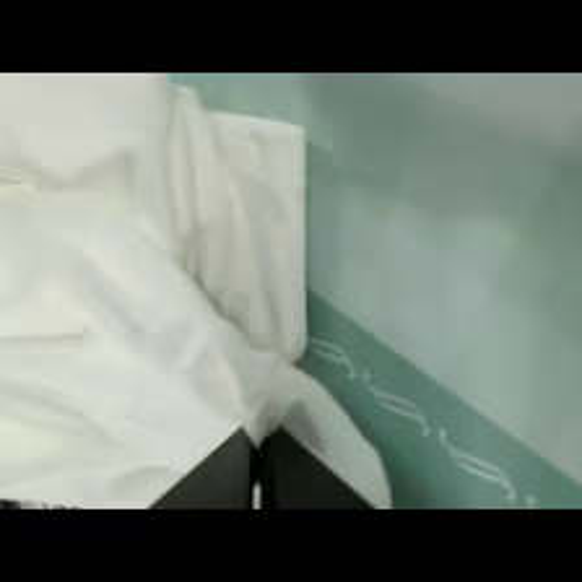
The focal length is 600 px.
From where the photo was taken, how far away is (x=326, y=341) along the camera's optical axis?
24.2 centimetres

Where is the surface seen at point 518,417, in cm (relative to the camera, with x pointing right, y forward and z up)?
(8.4, 19.0, -3.0)

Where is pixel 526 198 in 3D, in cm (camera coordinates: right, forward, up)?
(7.5, 16.4, 3.4)

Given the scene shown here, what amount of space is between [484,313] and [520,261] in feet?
0.069

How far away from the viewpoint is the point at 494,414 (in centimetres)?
19.6

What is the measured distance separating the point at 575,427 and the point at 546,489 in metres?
0.026

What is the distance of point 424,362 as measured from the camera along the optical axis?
20.9cm

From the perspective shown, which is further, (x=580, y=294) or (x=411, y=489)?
(x=411, y=489)

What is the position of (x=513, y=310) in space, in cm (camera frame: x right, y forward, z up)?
(7.8, 17.9, 0.4)

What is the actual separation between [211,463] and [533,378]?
3.99 inches

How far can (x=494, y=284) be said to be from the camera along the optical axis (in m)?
0.180

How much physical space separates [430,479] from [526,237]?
10.1cm

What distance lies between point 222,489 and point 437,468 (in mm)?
111

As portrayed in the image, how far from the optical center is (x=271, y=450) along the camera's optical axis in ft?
0.555

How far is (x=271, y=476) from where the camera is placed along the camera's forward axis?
0.163m

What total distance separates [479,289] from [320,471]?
7.9 cm

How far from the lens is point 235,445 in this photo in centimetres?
17.2

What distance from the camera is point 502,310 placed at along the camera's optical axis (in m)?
0.181

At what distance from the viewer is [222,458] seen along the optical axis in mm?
160
